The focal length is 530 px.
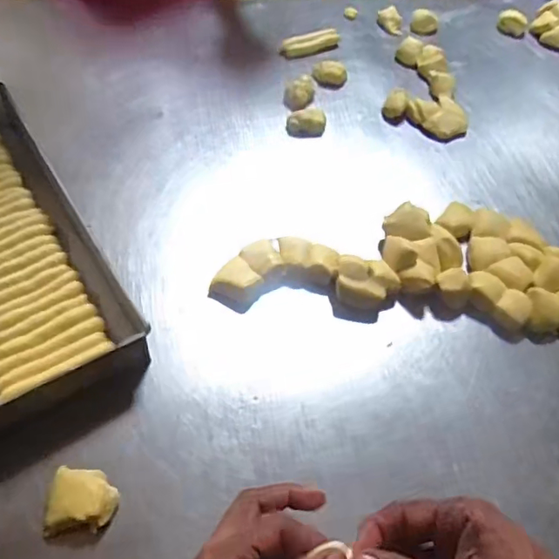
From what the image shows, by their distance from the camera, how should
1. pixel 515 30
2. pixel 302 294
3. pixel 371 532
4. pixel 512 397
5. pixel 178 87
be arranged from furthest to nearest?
pixel 515 30
pixel 178 87
pixel 302 294
pixel 512 397
pixel 371 532

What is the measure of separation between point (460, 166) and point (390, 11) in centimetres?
38.0

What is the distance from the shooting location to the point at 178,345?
52.2 centimetres

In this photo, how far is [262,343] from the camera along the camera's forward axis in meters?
0.54

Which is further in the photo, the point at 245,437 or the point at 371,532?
the point at 245,437

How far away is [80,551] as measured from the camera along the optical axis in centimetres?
41.6

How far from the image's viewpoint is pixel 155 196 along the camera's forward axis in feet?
2.15

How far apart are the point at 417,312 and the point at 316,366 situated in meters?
0.13

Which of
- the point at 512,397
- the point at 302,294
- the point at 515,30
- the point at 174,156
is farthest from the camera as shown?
the point at 515,30

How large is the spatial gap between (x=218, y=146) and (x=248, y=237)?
0.550 feet

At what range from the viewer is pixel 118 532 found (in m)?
0.42

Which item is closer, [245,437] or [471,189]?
[245,437]

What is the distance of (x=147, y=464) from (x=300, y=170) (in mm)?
424

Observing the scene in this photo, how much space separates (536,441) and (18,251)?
1.790 feet

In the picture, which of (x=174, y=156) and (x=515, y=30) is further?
(x=515, y=30)

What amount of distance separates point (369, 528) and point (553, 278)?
389mm

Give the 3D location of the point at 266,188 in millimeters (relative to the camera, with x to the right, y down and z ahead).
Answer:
(-16, -118, 687)

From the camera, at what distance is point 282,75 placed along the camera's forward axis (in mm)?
830

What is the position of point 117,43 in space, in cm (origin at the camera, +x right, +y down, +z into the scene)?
(-25.5, -37.0, 83.5)

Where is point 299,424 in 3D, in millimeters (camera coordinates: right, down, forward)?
(18, 133, 489)

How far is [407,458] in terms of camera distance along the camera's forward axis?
1.573 ft

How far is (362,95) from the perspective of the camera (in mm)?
810

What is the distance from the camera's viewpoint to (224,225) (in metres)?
0.64
